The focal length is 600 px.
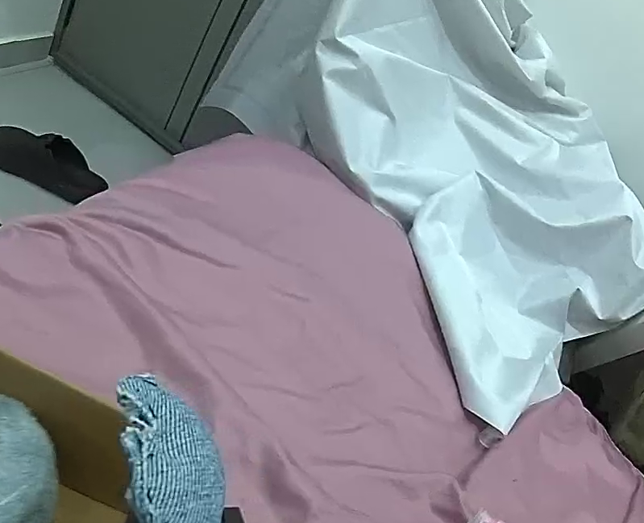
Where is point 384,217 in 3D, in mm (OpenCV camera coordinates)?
(65, -47, 626)

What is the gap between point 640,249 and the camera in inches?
26.27

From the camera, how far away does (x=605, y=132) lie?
35.65 inches

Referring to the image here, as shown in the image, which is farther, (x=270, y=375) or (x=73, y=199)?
(x=73, y=199)

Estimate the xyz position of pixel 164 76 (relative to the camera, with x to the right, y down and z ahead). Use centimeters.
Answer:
(-33.4, -43.0, 129.2)

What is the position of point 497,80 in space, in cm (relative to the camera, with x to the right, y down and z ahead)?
(24.6, -25.0, 77.6)

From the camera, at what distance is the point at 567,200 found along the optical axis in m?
0.705

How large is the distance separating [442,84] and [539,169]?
0.519 ft

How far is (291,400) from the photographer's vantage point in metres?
0.403

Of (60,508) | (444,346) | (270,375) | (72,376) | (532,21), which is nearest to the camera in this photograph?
(60,508)

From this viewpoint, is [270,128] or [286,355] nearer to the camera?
[286,355]

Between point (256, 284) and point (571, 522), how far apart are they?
344 mm

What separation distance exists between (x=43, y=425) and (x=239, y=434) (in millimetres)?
135

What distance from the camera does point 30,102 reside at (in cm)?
123.8

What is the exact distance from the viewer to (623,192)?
27.13 inches

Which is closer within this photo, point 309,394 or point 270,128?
point 309,394

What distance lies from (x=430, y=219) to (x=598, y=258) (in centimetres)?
22.9

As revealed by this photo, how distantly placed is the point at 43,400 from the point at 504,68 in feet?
2.357

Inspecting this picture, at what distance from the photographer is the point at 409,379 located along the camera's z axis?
1.578ft

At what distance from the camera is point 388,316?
52.3 cm

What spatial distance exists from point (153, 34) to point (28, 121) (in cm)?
34.1

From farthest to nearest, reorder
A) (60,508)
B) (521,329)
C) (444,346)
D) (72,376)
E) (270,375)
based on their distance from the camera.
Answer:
(521,329)
(444,346)
(270,375)
(72,376)
(60,508)

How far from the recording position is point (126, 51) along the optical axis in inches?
51.78
